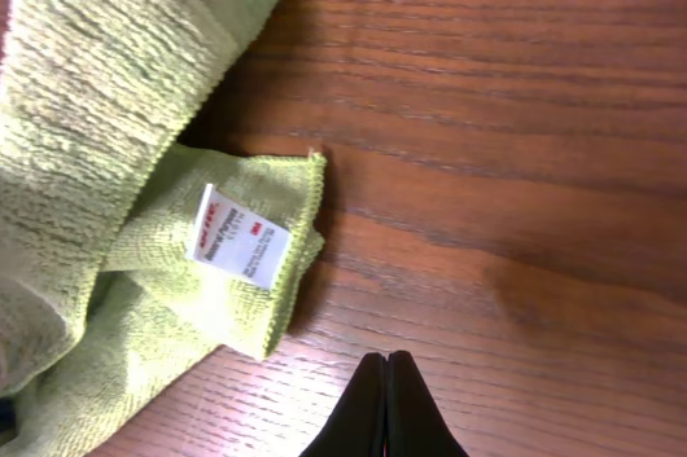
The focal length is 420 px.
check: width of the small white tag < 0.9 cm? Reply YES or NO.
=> NO.
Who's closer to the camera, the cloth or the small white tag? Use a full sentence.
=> In the depth comparison of the cloth and the small white tag, the closer one is the small white tag.
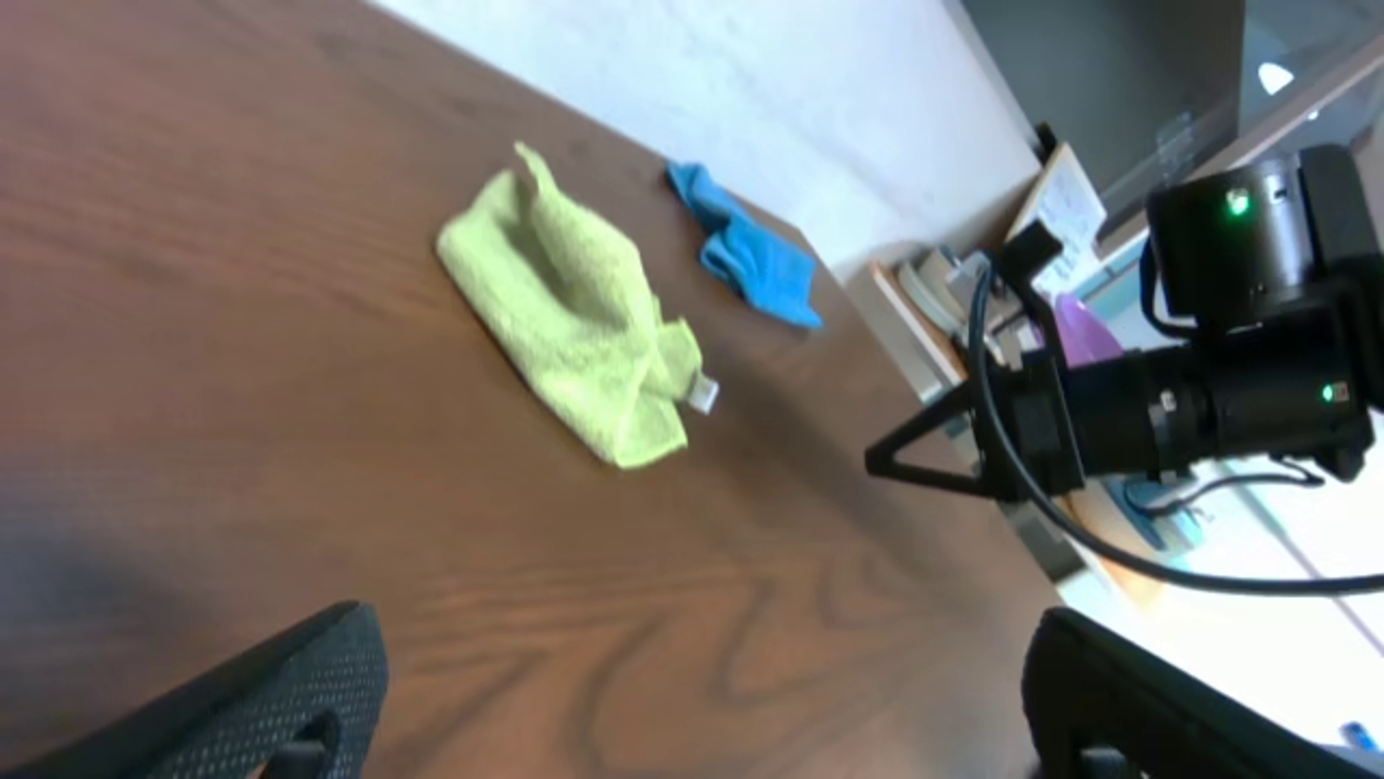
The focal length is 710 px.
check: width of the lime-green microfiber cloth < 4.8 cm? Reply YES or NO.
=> NO.
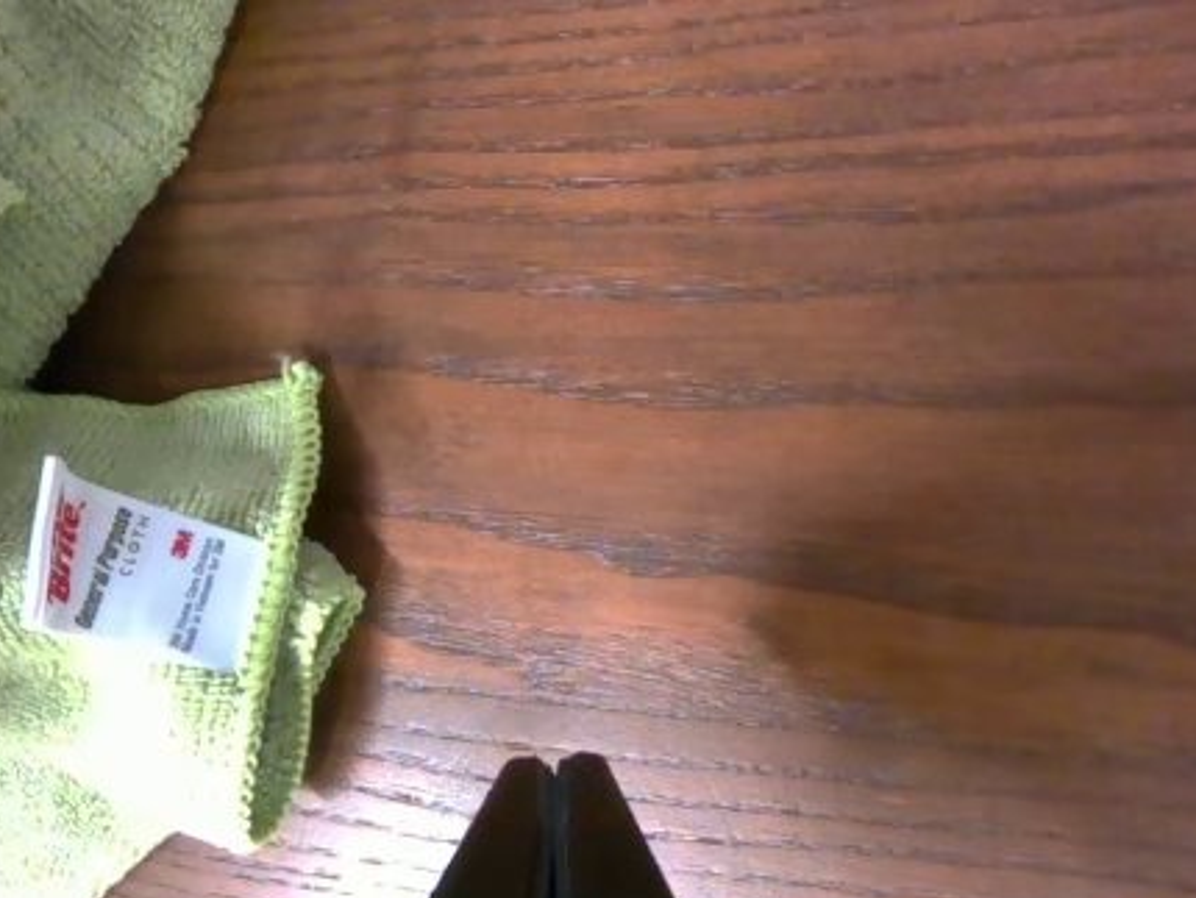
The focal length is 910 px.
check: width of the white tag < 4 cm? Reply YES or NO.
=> YES.
